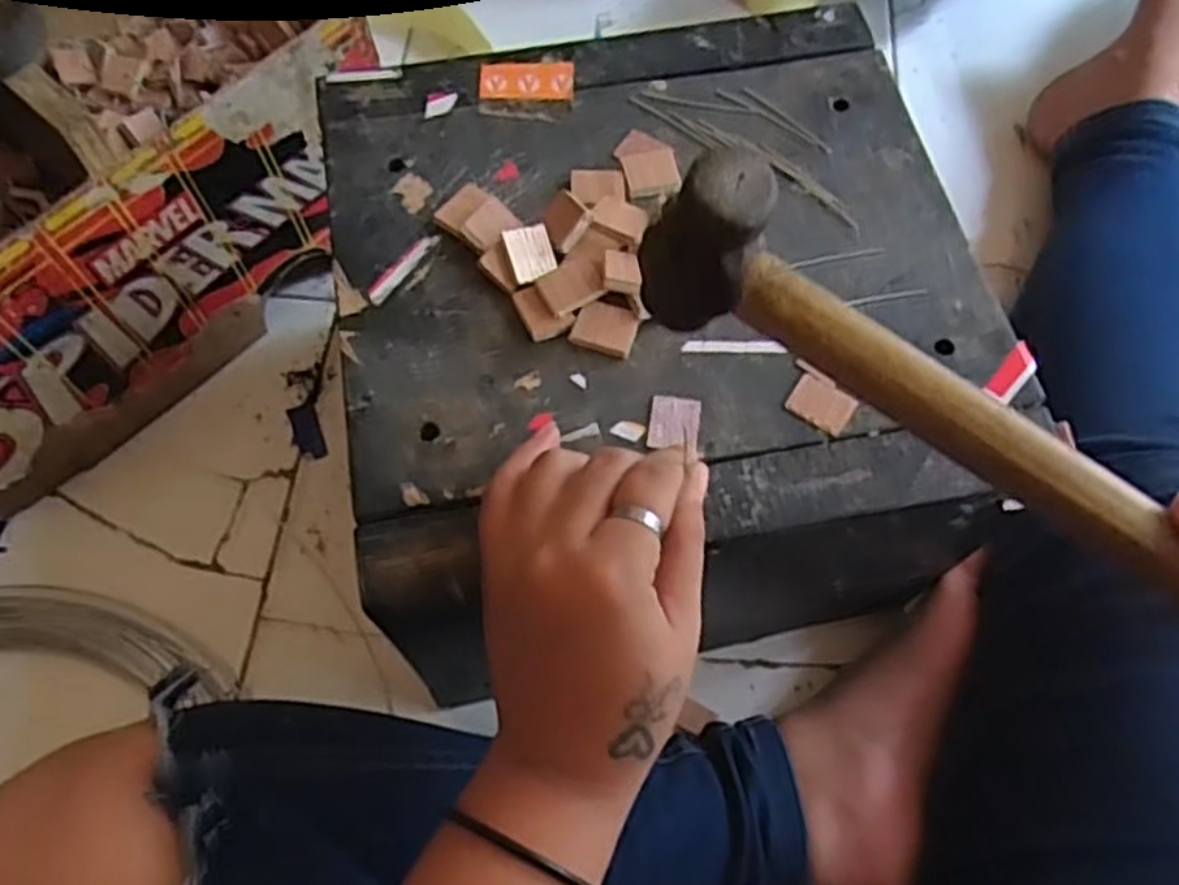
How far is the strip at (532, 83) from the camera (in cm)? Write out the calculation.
Edge pixels: (478, 81), (574, 81)
True span ≈ 4.7 cm
Apparent span = 574 - 478 = 96 px
Focal length ≈ 890 px
Depth = focal length · true span / apparent span = 890 · 4.7 / 96 = 43.6 cm
